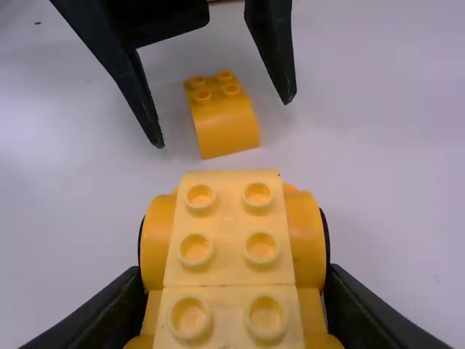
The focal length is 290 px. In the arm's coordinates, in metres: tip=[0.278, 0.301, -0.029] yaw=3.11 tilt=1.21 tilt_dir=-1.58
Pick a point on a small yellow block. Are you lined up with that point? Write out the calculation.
Small yellow block: pixel (226, 131)
Spot straight below the gripper: (235, 282)
Gap right in the image ≈ -0.005 m
Gap up in the image ≈ 0.081 m
Image right, in the arm's axes = (cos(yaw), sin(yaw)) = (cos(3.11), sin(3.11)) = (-1.000, 0.032)
Image up, in the arm's axes = (-sin(yaw), cos(yaw)) = (-0.032, -1.000)
Move = gap right * image right + gap up * image up = -0.005 * (-1.000, 0.032) + 0.081 * (-0.032, -1.000) = (0.002, -0.081) m
Target = tip + move = (0.278, 0.301) + (0.002, -0.081) = (0.280, 0.220) m
Length of the move = sqrt(0.002^2 + (-0.081)^2) = 0.081 m
Lined up (within 0.02 m)? 0.081 >= 0.02, so no
